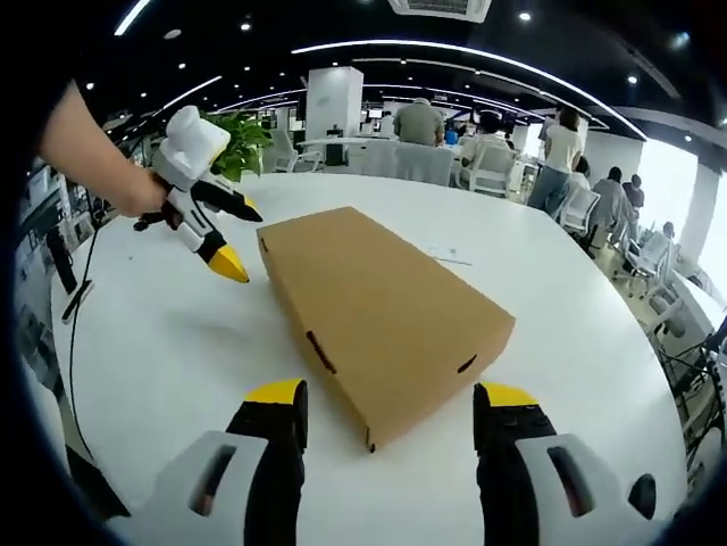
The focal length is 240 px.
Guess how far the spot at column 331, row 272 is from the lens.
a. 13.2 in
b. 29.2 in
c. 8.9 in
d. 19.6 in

c.

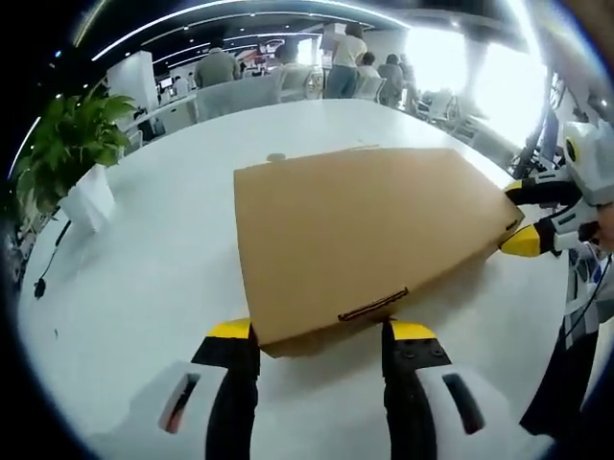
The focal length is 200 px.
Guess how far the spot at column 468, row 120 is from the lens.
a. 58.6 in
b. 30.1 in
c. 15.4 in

a.

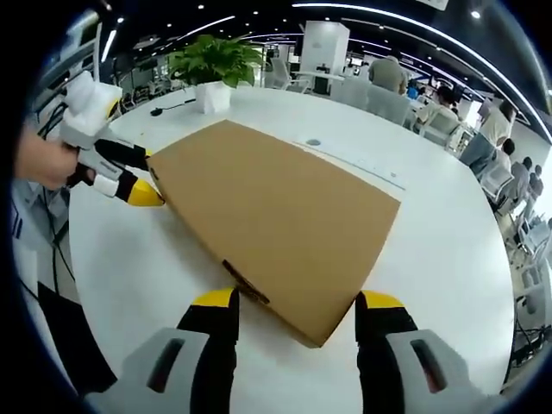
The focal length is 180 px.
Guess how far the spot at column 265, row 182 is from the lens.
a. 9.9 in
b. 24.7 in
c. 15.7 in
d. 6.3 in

d.

